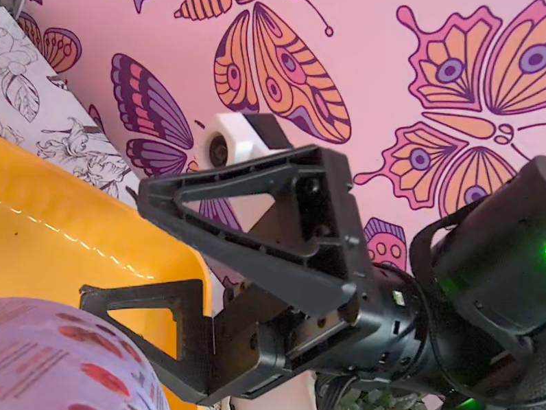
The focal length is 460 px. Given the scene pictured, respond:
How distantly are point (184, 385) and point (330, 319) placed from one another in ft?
0.287

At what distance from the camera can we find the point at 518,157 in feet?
1.615

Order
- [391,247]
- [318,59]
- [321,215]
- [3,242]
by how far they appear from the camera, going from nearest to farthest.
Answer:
[321,215] < [3,242] < [318,59] < [391,247]

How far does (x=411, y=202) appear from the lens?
0.538m

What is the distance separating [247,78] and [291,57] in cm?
5.3

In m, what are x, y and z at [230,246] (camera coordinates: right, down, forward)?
(-0.016, 0.014, 0.166)

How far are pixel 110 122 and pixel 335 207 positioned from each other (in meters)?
0.530

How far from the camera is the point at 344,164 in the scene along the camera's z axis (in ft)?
0.681

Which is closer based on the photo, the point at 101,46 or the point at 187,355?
the point at 187,355

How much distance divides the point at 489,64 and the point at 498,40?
17mm

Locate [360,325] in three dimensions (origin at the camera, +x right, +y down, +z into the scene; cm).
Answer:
(3.3, 4.6, 19.1)

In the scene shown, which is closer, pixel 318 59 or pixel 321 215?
pixel 321 215

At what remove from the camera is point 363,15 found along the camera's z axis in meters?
0.492

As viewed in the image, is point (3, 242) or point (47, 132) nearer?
point (3, 242)

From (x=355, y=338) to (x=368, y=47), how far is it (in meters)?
0.358

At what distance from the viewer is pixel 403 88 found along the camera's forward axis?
0.502 metres

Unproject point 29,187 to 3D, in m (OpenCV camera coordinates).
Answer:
(-0.245, -0.019, 0.432)

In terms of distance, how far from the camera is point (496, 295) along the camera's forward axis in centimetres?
22.5

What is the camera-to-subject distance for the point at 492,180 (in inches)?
19.91

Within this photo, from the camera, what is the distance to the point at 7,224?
1.415 feet

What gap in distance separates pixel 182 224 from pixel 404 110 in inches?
15.24

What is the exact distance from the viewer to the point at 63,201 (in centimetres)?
44.9

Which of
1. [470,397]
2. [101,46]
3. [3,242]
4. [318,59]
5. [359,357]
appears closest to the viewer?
[359,357]
